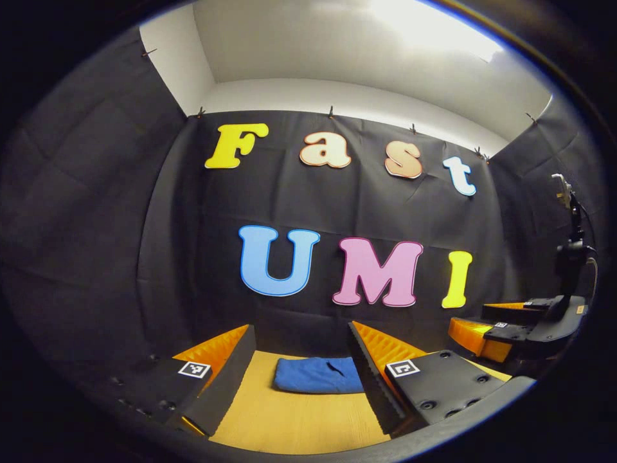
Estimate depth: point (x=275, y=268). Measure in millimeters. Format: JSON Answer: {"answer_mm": 745}
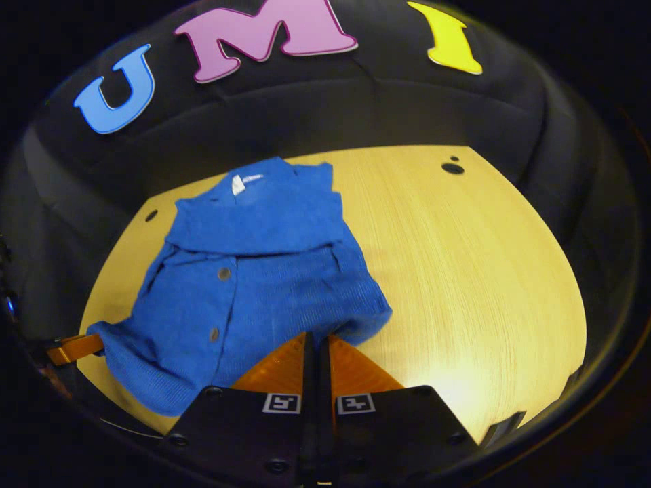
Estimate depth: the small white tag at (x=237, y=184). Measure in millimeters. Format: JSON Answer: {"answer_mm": 503}
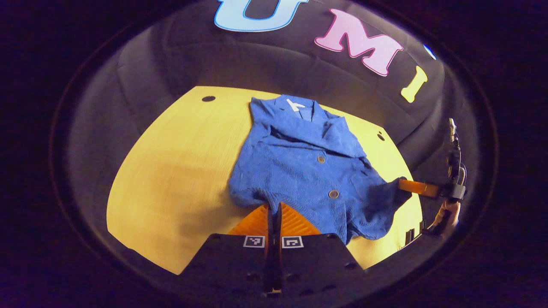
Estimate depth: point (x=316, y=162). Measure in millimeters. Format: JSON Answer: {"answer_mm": 318}
